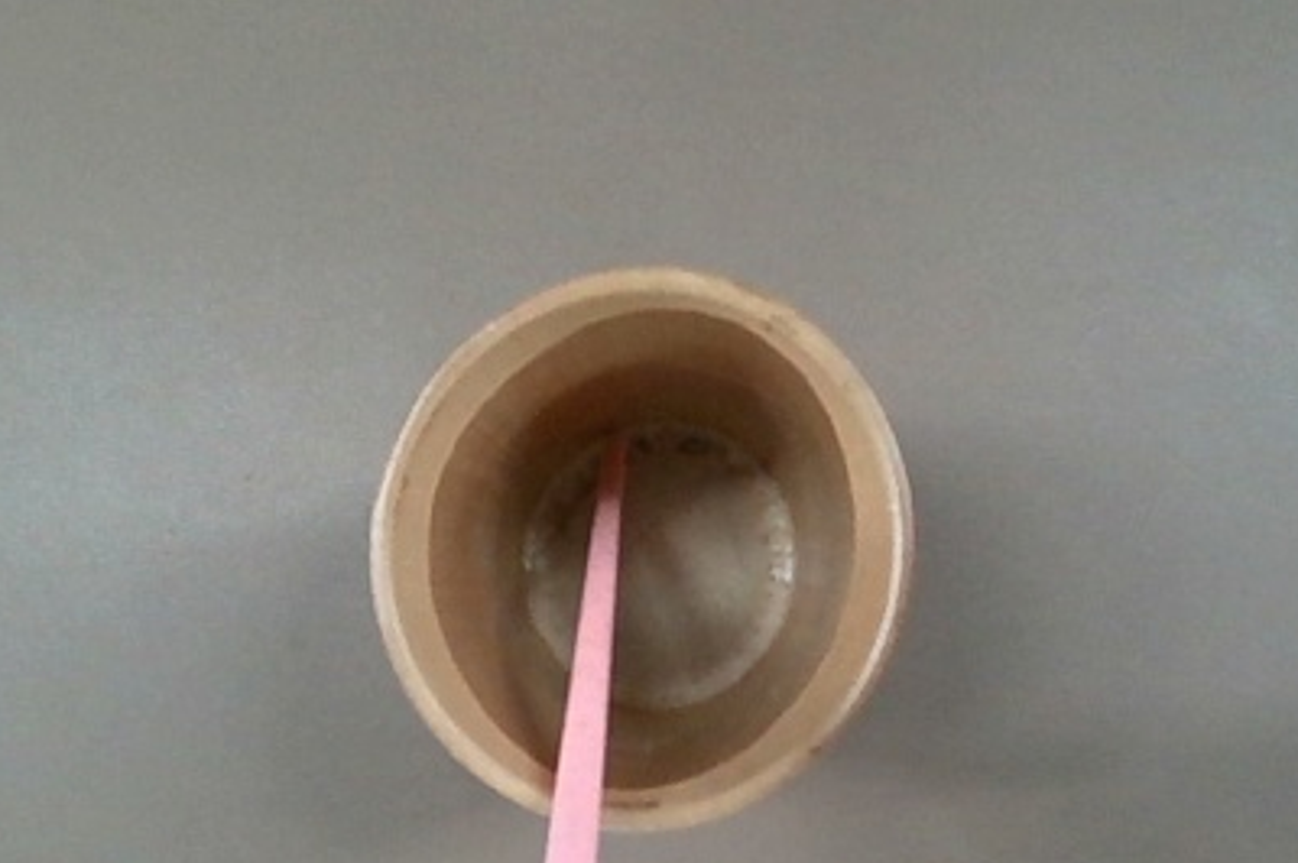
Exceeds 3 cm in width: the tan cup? Yep
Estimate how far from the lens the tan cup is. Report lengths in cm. 30.2 cm
